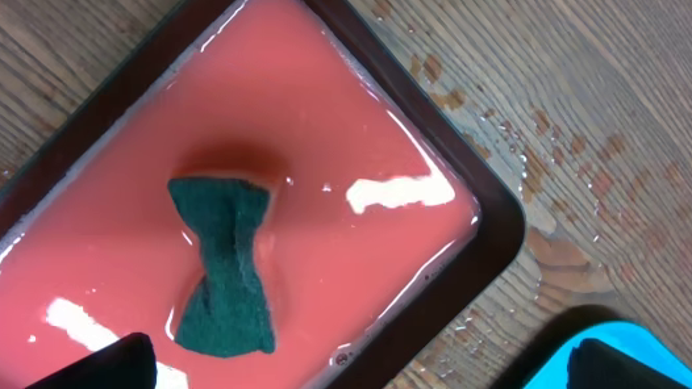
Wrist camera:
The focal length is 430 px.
<question>How far away from the viewer does the spot at pixel (x=508, y=78) sit (inches)?</question>
<answer>9.3 inches</answer>
<question>How far away from the viewer does the spot at pixel (x=372, y=107) sit (inches)?</question>
<answer>8.6 inches</answer>
<question>How far away from the viewer does the spot at pixel (x=12, y=62) sit (inches)?</question>
<answer>7.9 inches</answer>
